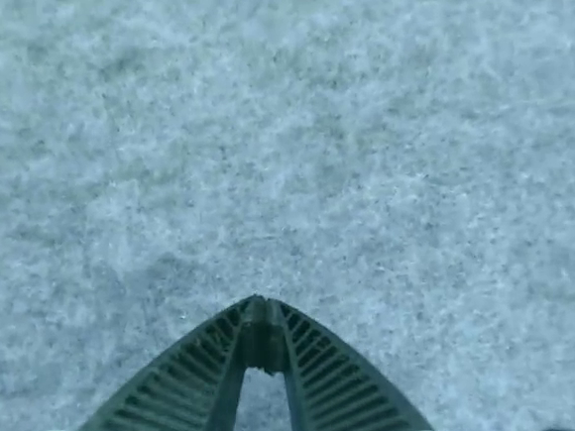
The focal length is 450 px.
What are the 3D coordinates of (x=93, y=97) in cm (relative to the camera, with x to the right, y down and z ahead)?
(-6.4, -3.9, 15.1)

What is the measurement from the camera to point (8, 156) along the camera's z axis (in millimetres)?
150

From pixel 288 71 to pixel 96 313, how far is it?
0.320 ft

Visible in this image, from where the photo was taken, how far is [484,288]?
13.2 centimetres

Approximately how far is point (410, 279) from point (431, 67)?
68 mm

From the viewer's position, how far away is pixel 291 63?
0.483 ft

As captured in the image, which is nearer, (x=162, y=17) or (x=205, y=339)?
(x=205, y=339)

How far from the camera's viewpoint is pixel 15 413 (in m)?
0.14

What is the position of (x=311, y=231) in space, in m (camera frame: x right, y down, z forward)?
(0.008, 0.005, 0.139)

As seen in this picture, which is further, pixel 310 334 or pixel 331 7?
pixel 331 7

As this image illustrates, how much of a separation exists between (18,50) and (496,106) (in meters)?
0.16

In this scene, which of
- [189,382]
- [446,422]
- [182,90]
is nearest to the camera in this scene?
[189,382]

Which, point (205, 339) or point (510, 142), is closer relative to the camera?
point (205, 339)

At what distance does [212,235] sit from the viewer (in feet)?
0.46

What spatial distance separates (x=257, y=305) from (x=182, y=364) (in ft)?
0.09

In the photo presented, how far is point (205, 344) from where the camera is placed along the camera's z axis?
105 mm

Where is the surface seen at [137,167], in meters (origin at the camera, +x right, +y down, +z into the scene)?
(-0.049, -0.015, 0.146)

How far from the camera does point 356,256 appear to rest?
0.14 m

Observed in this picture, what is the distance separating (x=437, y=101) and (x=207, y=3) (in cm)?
8.4

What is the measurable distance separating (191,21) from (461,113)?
0.09 metres

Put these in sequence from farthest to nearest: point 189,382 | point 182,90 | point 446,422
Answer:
1. point 182,90
2. point 446,422
3. point 189,382

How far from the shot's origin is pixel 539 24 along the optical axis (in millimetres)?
143

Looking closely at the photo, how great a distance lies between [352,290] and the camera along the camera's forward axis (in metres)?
0.14
